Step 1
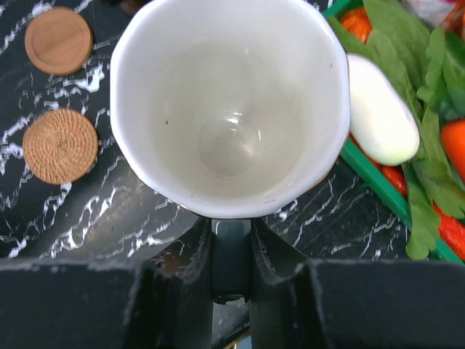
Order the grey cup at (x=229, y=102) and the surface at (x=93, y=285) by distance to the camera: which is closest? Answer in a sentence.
Checking the grey cup at (x=229, y=102) against the surface at (x=93, y=285), the one with less depth is the surface at (x=93, y=285).
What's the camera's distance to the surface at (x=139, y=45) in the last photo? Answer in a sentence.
The surface at (x=139, y=45) in the last photo sits 9.7 centimetres from the camera.
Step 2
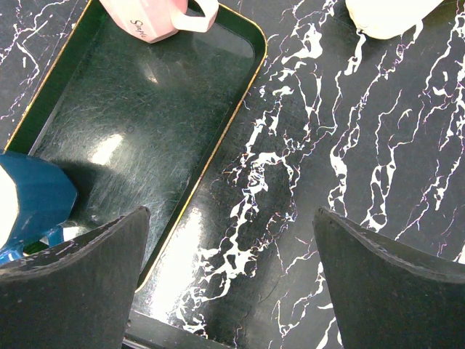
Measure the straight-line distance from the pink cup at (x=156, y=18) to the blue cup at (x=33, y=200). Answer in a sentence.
The pink cup at (x=156, y=18) and the blue cup at (x=33, y=200) sit about 17.8 centimetres from each other.
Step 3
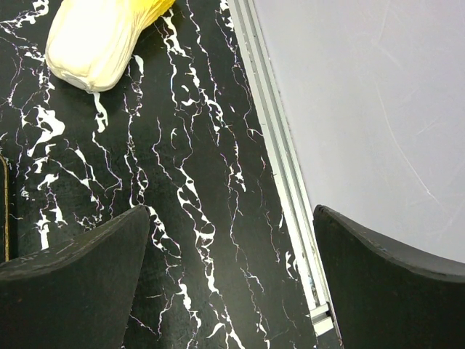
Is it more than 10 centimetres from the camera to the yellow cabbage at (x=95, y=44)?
Yes.
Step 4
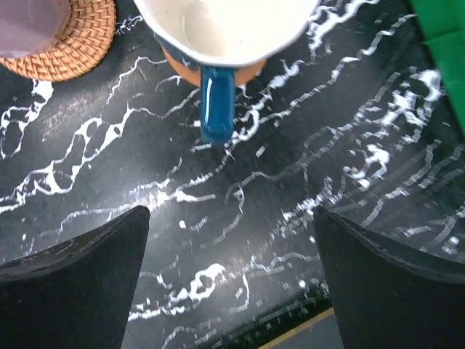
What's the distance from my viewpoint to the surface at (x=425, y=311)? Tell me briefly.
The surface at (x=425, y=311) is at a depth of 6.3 centimetres.
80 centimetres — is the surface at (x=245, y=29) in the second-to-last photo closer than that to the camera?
Yes.
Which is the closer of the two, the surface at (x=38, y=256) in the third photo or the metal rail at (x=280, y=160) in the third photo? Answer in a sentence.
Of the surface at (x=38, y=256) in the third photo and the metal rail at (x=280, y=160) in the third photo, the lower depth value goes to the surface at (x=38, y=256) in the third photo.
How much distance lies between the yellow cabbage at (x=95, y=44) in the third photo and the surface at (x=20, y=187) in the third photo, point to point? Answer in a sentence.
Measured in 3D, the distance from the yellow cabbage at (x=95, y=44) in the third photo to the surface at (x=20, y=187) in the third photo is 16.5 centimetres.
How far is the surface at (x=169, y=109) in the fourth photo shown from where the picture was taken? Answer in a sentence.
The z-distance from the camera to the surface at (x=169, y=109) in the fourth photo shown is 23.4 centimetres.
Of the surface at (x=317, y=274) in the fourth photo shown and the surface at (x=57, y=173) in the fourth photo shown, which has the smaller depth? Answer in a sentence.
Between the surface at (x=317, y=274) in the fourth photo shown and the surface at (x=57, y=173) in the fourth photo shown, the lens is nearest to the surface at (x=57, y=173) in the fourth photo shown.
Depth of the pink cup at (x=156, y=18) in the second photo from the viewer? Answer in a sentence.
The range from the camera to the pink cup at (x=156, y=18) in the second photo is 24.6 centimetres.
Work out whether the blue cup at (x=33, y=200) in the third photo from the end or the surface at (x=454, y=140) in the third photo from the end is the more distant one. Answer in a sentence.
Comparing how far the blue cup at (x=33, y=200) in the third photo from the end and the surface at (x=454, y=140) in the third photo from the end are from the camera, the farther is the surface at (x=454, y=140) in the third photo from the end.
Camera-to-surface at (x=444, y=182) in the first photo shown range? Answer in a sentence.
The scene depth at the surface at (x=444, y=182) in the first photo shown is 31.1 centimetres.
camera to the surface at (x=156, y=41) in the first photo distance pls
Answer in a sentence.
The distance from the camera to the surface at (x=156, y=41) in the first photo is 10.3 centimetres.
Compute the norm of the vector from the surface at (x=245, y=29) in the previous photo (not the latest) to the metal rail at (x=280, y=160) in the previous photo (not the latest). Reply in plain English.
Straight-line distance, the surface at (x=245, y=29) in the previous photo (not the latest) to the metal rail at (x=280, y=160) in the previous photo (not the latest): 21.5 centimetres.
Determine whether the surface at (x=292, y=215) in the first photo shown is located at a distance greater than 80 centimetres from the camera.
No.
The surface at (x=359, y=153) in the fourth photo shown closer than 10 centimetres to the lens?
No.
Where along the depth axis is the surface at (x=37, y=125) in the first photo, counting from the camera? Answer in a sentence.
Seen from the camera, the surface at (x=37, y=125) in the first photo lies at a depth of 37.3 centimetres.
